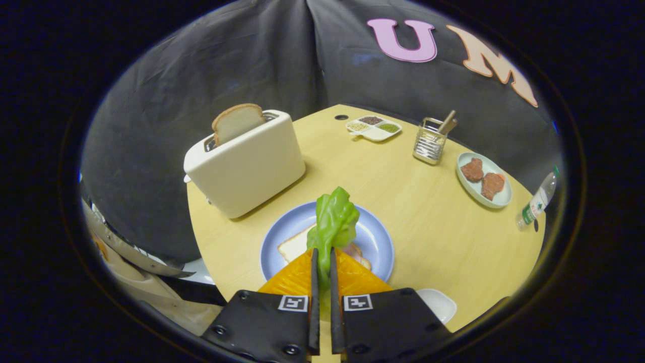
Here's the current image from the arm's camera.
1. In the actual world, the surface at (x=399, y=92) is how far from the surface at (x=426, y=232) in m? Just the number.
0.634
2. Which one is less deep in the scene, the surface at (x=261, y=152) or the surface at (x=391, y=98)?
surface at (x=261, y=152)
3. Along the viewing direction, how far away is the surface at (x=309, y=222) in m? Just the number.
0.278
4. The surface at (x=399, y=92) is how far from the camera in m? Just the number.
0.533
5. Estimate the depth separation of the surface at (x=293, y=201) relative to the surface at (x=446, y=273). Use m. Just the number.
0.152
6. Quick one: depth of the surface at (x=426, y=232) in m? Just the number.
0.250
